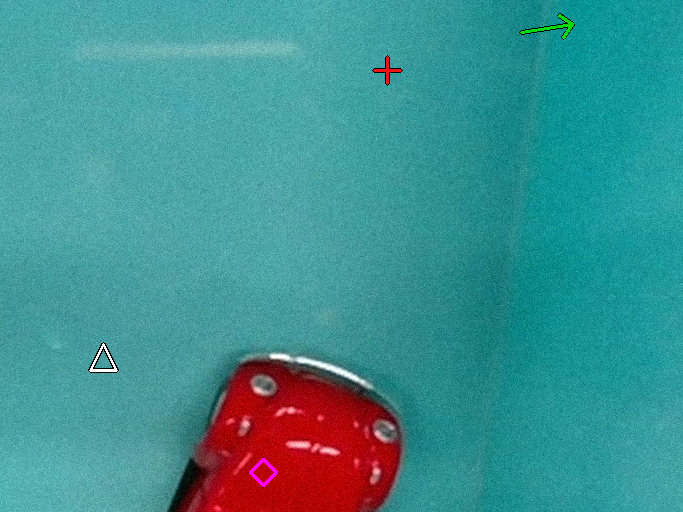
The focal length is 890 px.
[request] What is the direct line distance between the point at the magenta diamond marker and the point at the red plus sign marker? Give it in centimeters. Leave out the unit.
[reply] 10.0
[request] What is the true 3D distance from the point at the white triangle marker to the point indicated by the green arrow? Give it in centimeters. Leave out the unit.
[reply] 13.8
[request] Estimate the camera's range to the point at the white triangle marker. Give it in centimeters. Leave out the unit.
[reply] 22.3
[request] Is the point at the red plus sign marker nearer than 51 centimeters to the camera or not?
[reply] Yes.
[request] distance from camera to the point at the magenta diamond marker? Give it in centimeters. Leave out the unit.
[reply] 20.7
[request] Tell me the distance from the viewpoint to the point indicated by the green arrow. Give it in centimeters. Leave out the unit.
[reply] 21.7
